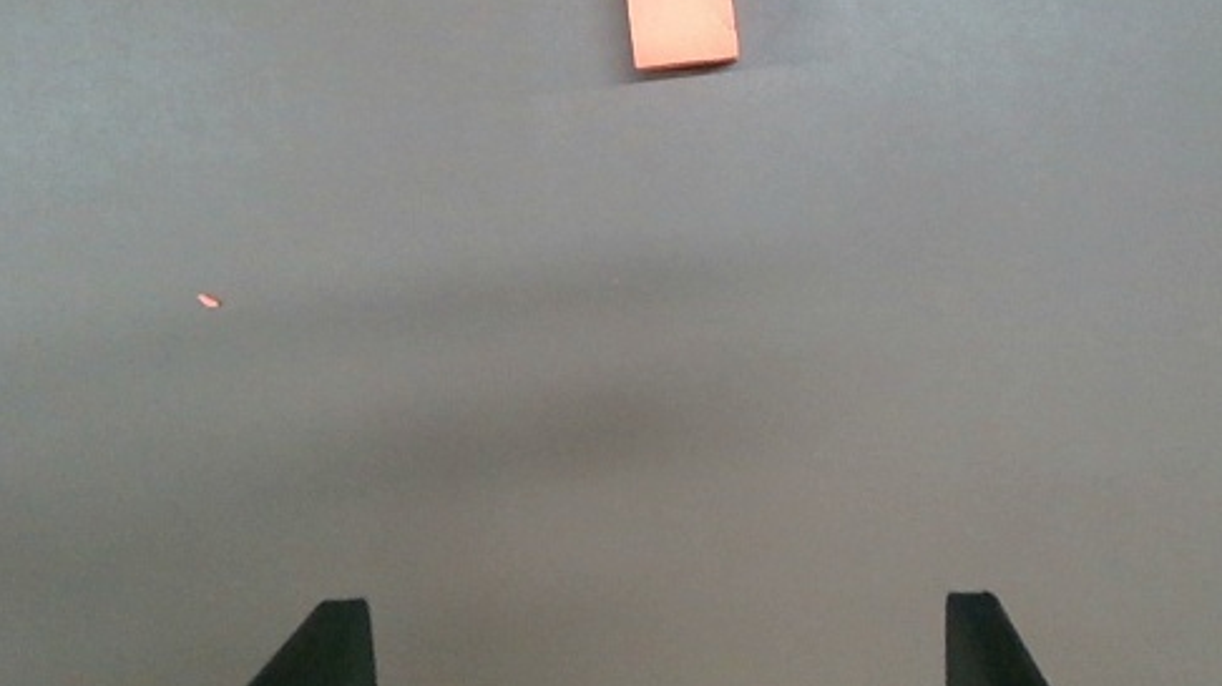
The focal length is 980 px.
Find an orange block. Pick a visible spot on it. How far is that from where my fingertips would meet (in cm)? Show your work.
Where the fingertips would meet: at (661, 609), depth ~ 16.4 cm
Orange block: at (682, 18), depth ~ 55.5 cm
Ahead = object depth - fingertip depth = 55.5 - 16.4 = 39.1 cm
Right of the fingertips ~ -1.4 cm
Down from the fingertips ~ -19.5 cm
Total distance = sqrt(ahead**2 + right**2 + down**2) = sqrt(39.1**2 + (-1.4)**2 + (-19.5)**2) = 43.7 cm
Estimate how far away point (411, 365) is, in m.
0.648
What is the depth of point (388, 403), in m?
0.653
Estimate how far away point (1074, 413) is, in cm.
64.1
